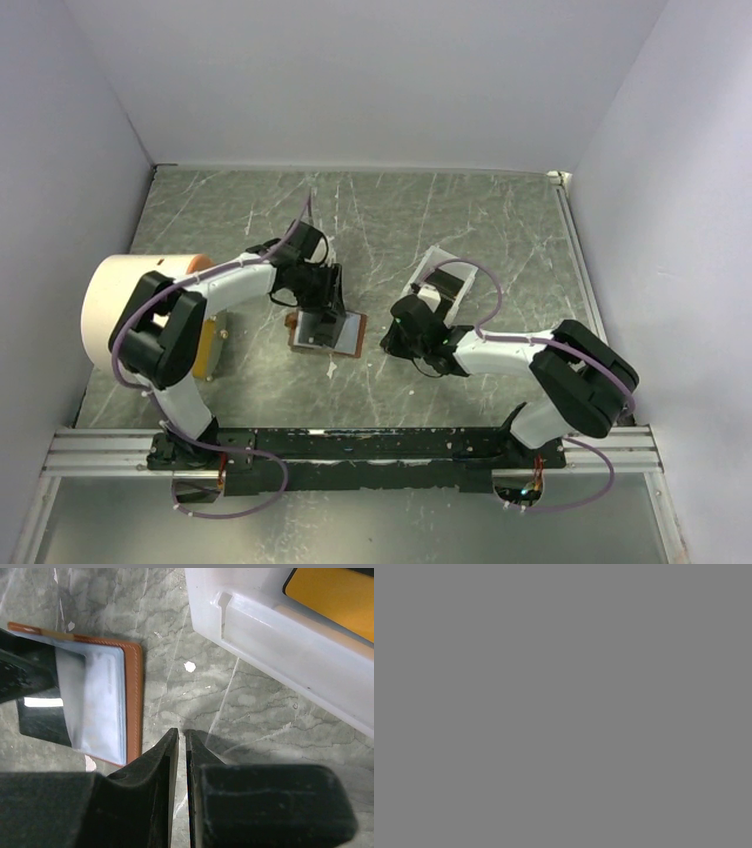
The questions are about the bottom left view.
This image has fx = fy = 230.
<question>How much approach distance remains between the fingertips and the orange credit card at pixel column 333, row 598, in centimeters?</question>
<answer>1.2 cm.</answer>
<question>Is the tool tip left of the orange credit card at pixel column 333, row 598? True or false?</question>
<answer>True.</answer>
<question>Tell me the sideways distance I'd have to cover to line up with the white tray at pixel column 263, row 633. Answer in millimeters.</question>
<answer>Right 27 mm.</answer>
